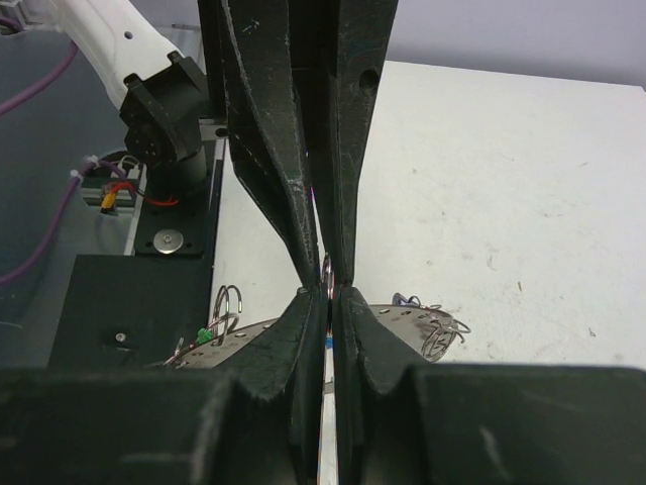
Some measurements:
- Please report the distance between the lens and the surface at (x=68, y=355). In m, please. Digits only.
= 0.39
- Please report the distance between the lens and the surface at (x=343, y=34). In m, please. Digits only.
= 0.15
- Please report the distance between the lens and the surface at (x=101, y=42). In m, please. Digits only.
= 0.37
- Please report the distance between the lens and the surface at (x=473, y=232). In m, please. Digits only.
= 0.53
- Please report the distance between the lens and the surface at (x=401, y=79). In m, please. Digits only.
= 0.67
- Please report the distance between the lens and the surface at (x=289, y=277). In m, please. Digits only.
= 0.47
